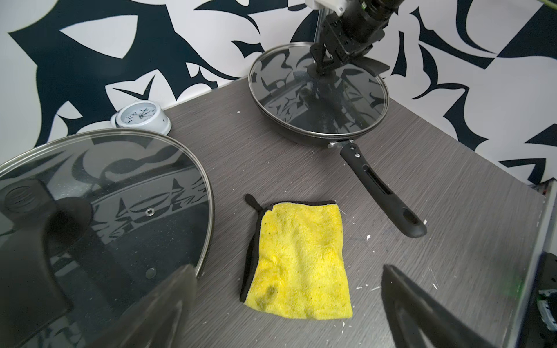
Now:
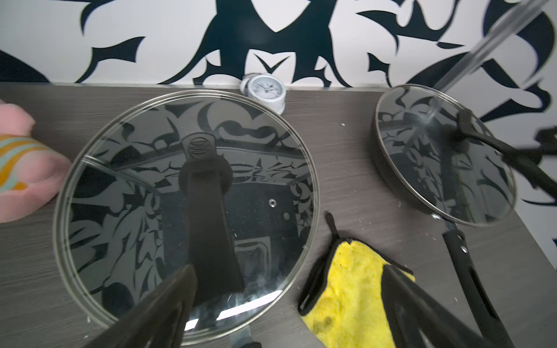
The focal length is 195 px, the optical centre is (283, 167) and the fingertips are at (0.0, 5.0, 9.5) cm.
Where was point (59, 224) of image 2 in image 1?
out of view
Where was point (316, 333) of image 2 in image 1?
[264, 308]
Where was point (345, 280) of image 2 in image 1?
[279, 244]
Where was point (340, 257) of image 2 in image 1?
[266, 226]
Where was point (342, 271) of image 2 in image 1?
[272, 237]
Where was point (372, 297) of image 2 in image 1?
[304, 243]
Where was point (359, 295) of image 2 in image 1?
[295, 249]
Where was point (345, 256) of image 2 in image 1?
[272, 223]
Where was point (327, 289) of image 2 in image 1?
[261, 262]
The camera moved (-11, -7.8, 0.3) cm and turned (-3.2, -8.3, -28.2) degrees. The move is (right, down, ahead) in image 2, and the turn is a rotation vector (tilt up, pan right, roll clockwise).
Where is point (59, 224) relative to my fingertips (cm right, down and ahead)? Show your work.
In image 1: out of view, so can't triangulate
Depth by eye ≈ 20.7 cm
Right of the camera ≈ -24.0 cm
Down from the camera ≈ 5.7 cm
Offset = (right, down, depth) - fingertips = (-24.0, 5.7, 20.7) - (0.0, 5.0, 9.5) = (-24.0, 0.7, 11.2) cm
Between the fingers? no
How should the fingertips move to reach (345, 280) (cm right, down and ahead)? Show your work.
In image 1: (279, 244)
Lens distortion: small
Without the rotation = (279, 244) rotated by (3.2, 8.3, 28.2) degrees = (273, 228)
Shift in x = 273 - 345 = -72 px
Pixels from centre = 273 - 283 = -10 px
Depth = (focal length · move right - pixels from centre · move ahead) / shift = (195 · (-11) - (-10) · 0.3) / (-72) = (-2145 - (-3)) / (-72) = -2142 / (-72) = 29.8 cm
Right of the camera ≈ 9.5 cm
Down from the camera ≈ 16.3 cm
Offset = (right, down, depth) - fingertips = (9.5, 16.3, 29.8) - (0.0, 5.0, 9.5) = (9.5, 11.3, 20.3) cm
Between the fingers? no
